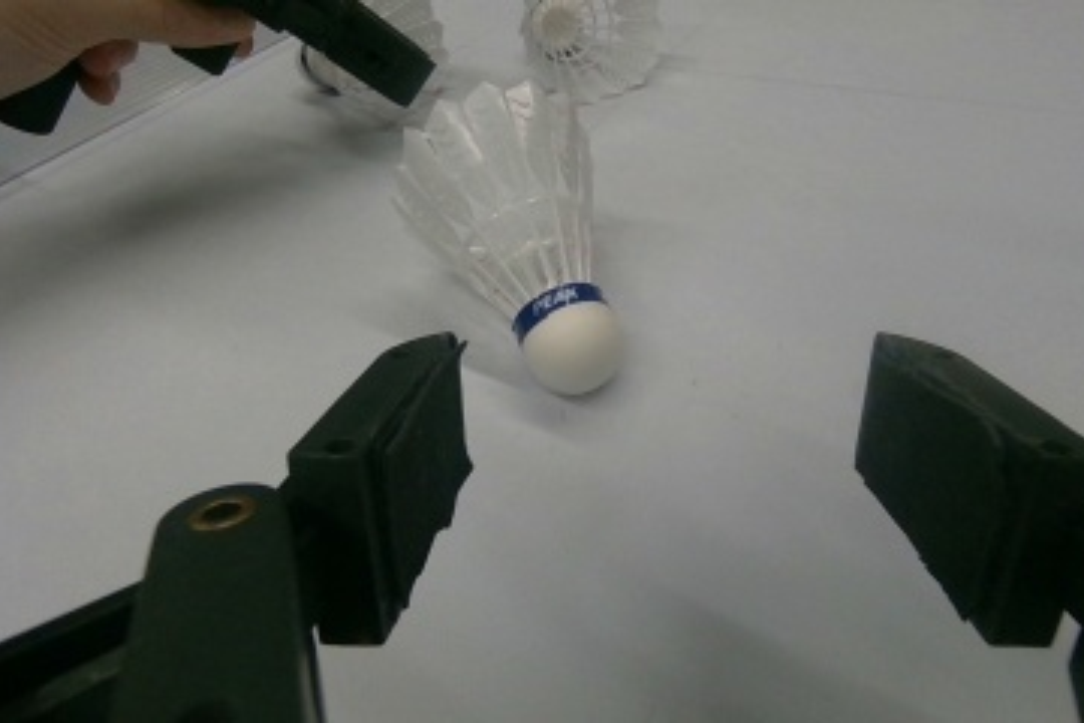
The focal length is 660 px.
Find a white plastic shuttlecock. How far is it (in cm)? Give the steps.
Pixel: (492, 170)
Endpoints: (478, 89), (527, 365)
Size in pixels = √((527 − 478)² + (365 − 89)²) = 280 px
Actual size ≈ 7.5 cm
Depth = focal length × actual size ÷ size in pixels = 660 × 7.5 ÷ 280 = 17.7 cm
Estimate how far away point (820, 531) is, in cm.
14.1
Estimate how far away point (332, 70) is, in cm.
30.6
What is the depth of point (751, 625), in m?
0.129
